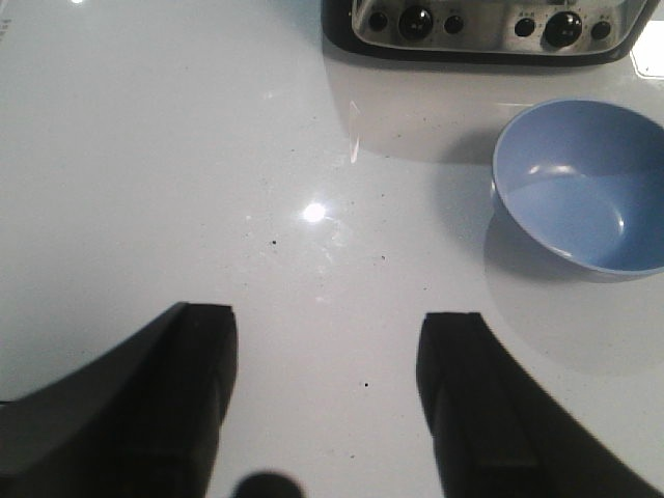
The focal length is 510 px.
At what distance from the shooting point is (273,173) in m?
0.396

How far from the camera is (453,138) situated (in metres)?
0.413

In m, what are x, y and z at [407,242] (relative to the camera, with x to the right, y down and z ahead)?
(0.054, 0.012, 0.366)

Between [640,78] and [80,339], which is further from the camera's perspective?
[640,78]

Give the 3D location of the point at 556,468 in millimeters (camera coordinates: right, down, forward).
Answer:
(31, 33, 70)

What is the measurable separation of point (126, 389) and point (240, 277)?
0.906ft

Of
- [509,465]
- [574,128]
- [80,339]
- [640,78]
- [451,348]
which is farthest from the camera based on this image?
[640,78]

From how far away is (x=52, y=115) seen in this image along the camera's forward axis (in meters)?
0.424

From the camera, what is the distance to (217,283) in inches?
13.81

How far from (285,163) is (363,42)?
0.405ft

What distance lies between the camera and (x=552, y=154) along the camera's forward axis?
384 mm

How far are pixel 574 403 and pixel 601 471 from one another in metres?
0.276

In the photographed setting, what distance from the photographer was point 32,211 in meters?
0.379

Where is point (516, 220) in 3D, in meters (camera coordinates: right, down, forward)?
(0.111, -0.003, 0.309)

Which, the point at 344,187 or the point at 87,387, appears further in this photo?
the point at 344,187

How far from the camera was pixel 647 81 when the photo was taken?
443mm

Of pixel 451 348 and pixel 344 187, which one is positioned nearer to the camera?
pixel 451 348

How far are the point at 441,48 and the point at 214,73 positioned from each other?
0.196 m

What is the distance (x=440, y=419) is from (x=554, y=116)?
12.70 inches

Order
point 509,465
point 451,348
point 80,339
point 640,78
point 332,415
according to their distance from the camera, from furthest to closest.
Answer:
point 640,78 > point 80,339 > point 332,415 > point 451,348 > point 509,465

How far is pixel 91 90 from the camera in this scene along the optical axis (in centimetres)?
43.7

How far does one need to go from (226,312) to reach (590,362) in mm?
290

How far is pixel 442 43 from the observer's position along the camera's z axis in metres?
0.417
